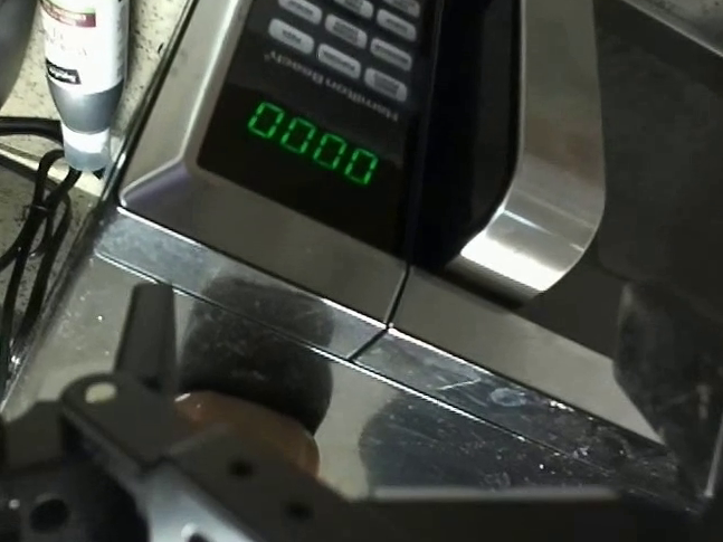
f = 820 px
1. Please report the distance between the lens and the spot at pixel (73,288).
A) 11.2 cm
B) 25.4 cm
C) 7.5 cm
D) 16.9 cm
B)
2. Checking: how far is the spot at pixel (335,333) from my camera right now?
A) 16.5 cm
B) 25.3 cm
B)
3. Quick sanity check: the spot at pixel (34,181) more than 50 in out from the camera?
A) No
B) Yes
A)
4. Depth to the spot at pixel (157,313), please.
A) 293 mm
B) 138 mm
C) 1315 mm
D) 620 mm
B)
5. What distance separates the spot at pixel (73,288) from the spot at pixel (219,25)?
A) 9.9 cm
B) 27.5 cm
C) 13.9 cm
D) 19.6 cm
A)
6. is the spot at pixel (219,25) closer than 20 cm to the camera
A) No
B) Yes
A)
